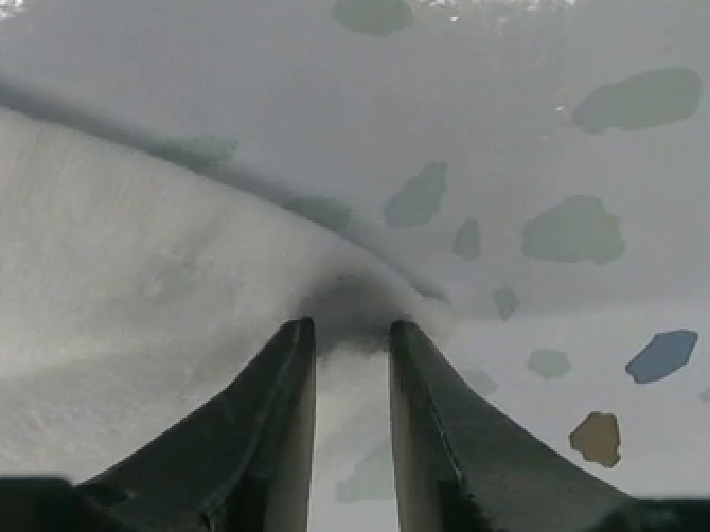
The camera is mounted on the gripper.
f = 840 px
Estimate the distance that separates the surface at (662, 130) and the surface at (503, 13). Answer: about 1.4in
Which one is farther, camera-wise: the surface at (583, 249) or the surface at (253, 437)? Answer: the surface at (583, 249)
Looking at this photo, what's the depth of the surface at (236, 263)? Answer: about 5.7in
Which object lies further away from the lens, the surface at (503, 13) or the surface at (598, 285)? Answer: the surface at (598, 285)
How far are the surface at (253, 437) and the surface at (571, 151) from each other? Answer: about 3.0in
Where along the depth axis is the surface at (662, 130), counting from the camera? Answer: about 5.4in
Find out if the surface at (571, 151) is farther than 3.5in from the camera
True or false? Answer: true
